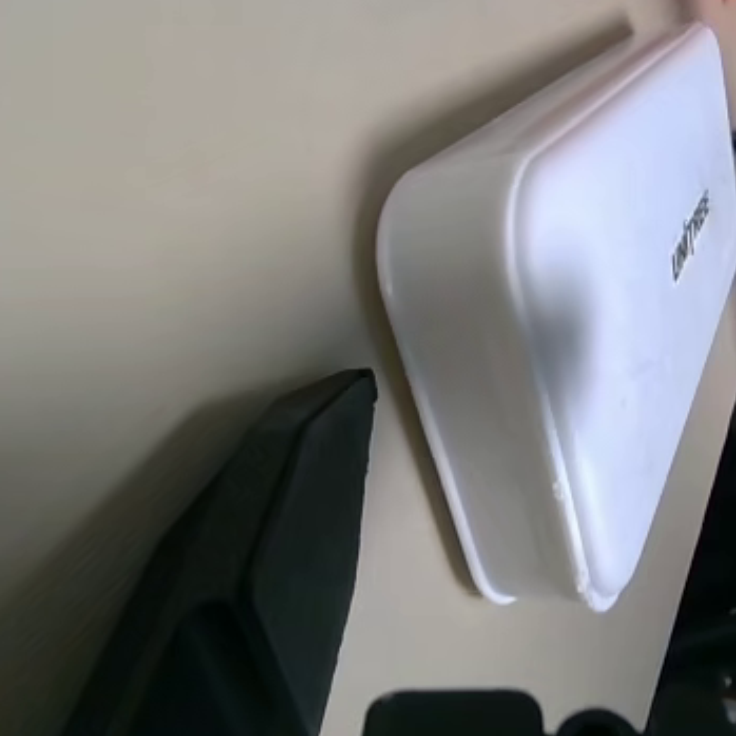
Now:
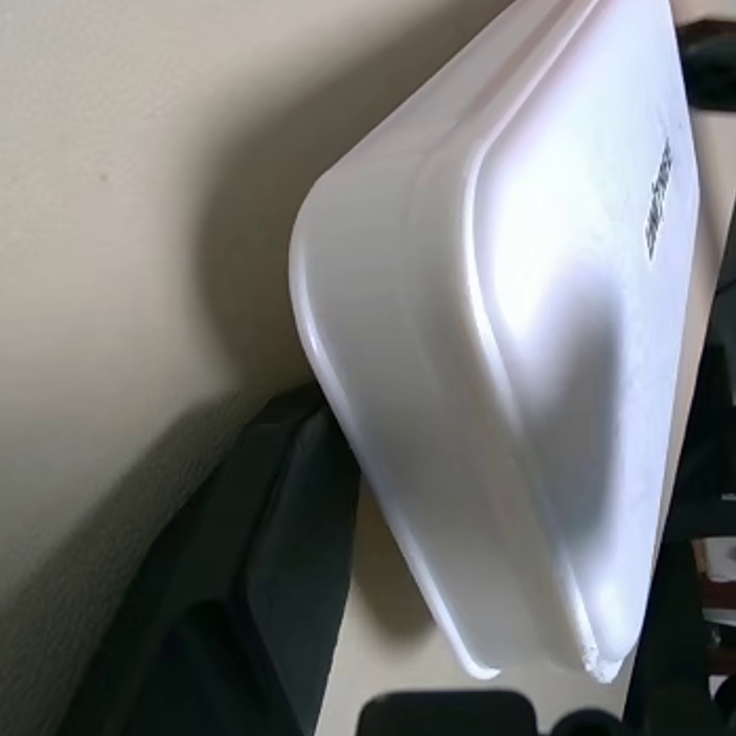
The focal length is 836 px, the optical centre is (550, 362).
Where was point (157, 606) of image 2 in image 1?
on the gripper
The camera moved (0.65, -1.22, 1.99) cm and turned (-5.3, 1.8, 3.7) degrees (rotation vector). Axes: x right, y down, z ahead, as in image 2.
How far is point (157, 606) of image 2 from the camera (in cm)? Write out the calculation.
Same point in image 1: it moves with the camera, so can't triangulate
Depth by eye ≈ 7.6 cm
